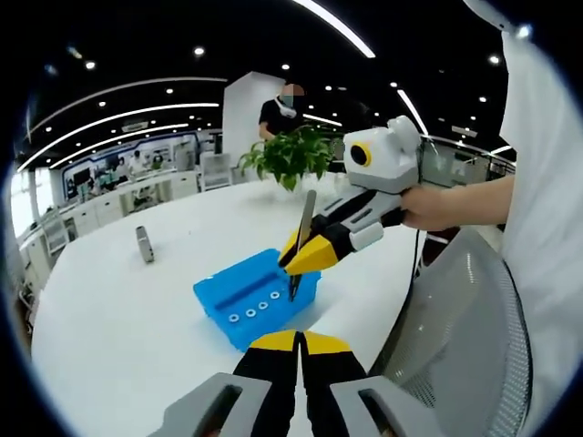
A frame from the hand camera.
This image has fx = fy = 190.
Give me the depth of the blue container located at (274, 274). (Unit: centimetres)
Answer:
36.1 cm
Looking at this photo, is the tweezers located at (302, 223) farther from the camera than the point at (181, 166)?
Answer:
no
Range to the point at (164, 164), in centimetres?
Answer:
376.0 cm
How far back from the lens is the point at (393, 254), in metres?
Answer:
0.447 m
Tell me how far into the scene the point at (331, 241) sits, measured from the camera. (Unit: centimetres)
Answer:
16.9 cm
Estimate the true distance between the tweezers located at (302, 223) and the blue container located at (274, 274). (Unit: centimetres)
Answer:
20.8 cm
